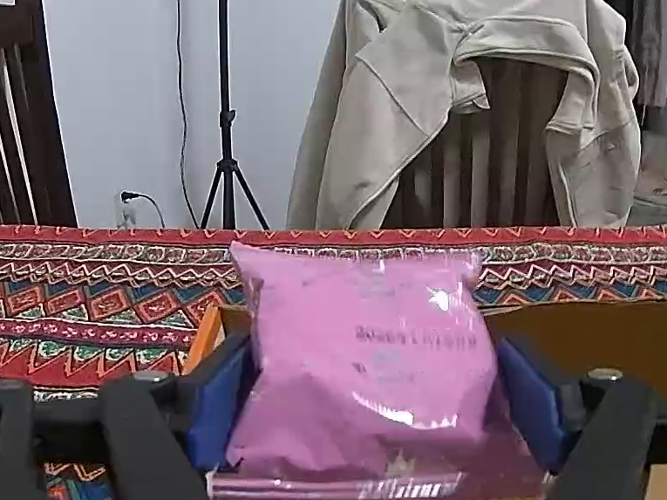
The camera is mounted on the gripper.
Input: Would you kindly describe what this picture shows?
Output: A gripper with blue pads holds a shiny packet over an open box, with a patterned cloth, a tripod stand and a draped garment behind.
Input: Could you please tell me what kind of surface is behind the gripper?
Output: A table with a colourful patterned cloth
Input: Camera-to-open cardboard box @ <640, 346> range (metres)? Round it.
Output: ~0.31 m
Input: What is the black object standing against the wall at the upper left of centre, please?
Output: A black tripod stand
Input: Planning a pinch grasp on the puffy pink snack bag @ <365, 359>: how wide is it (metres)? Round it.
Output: ~0.05 m
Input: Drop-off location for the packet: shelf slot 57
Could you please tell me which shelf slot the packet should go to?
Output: The packet should go to shelf slot 57.
